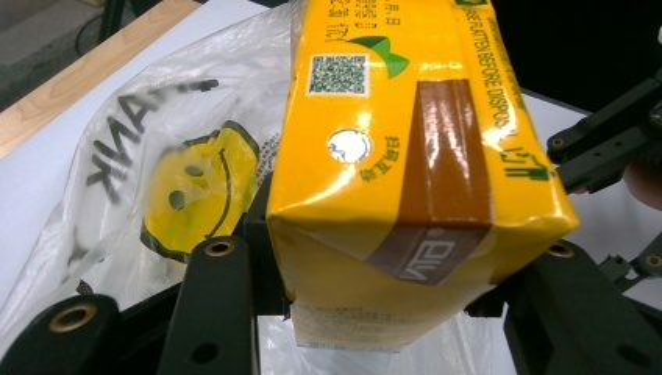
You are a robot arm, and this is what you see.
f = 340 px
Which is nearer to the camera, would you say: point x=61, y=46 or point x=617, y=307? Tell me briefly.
Measured from the camera, the closer of point x=61, y=46 and point x=617, y=307 is point x=617, y=307.
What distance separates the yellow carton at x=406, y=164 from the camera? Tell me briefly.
Looking through the camera, the yellow carton at x=406, y=164 is about 5.6cm away.
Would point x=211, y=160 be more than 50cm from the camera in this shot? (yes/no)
no
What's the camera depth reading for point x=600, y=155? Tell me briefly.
Along the camera's viewing axis, point x=600, y=155 is 17.3cm out.
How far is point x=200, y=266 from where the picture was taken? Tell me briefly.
The camera is separated from point x=200, y=266 by 7.0cm.
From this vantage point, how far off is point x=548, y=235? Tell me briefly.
In this image, the depth of point x=548, y=235 is roughly 5.2cm.
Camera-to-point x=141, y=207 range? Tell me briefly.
Point x=141, y=207 has a depth from the camera of 20.1cm.
